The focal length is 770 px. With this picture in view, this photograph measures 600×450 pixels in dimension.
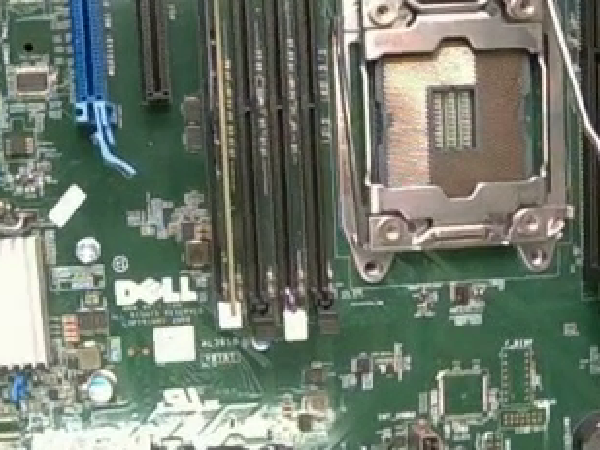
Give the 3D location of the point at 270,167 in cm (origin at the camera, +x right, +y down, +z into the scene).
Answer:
(-1.0, -1.8, 24.7)

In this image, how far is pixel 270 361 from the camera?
254 millimetres

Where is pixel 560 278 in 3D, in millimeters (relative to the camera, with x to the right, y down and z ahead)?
(87, 18, 269)

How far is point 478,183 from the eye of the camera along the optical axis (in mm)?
259

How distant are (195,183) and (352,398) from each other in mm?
89

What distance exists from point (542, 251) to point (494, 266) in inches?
0.68

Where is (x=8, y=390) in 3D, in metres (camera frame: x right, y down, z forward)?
(-0.096, 0.054, 0.241)

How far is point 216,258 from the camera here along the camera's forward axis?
0.808ft

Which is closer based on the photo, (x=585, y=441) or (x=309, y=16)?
(x=309, y=16)

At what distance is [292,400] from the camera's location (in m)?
0.26

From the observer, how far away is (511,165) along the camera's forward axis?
0.854ft

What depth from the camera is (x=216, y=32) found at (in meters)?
0.24

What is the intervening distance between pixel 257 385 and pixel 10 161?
0.357 ft

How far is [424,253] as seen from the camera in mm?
260

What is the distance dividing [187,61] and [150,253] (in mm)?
63

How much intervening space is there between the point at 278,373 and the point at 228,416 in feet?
0.07

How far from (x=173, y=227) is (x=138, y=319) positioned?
0.03 m

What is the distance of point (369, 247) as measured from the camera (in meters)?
0.25

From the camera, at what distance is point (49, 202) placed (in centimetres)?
24.0

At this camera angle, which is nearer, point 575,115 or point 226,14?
point 226,14
